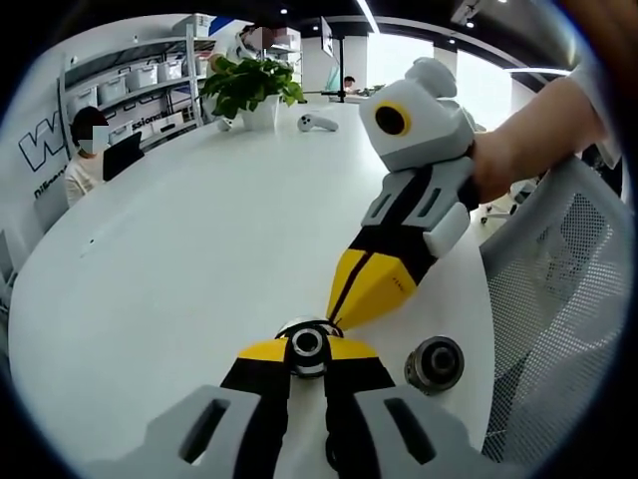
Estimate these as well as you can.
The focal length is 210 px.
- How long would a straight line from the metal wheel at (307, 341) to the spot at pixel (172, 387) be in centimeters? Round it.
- about 11 centimeters
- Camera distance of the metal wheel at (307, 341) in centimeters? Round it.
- about 12 centimeters
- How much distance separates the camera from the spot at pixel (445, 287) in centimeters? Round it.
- about 17 centimeters
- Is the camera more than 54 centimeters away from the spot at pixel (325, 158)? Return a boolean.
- false
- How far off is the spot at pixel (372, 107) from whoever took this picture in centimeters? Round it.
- about 12 centimeters
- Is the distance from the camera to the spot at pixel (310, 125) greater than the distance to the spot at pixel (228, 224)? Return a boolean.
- true
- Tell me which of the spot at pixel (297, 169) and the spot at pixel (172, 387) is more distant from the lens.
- the spot at pixel (297, 169)
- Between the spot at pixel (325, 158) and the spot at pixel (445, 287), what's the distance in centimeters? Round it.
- about 34 centimeters
